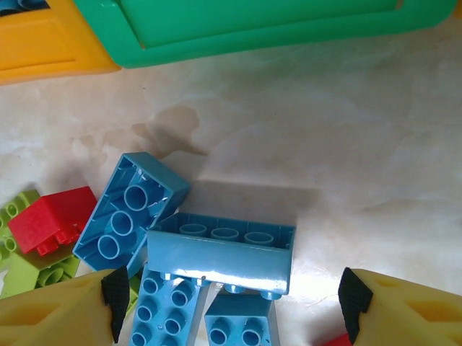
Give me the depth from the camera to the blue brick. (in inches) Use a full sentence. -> The z-distance from the camera to the blue brick is 4.7 inches.
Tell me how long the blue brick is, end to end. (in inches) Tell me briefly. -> The estimated length of the blue brick is 2.5 inches.
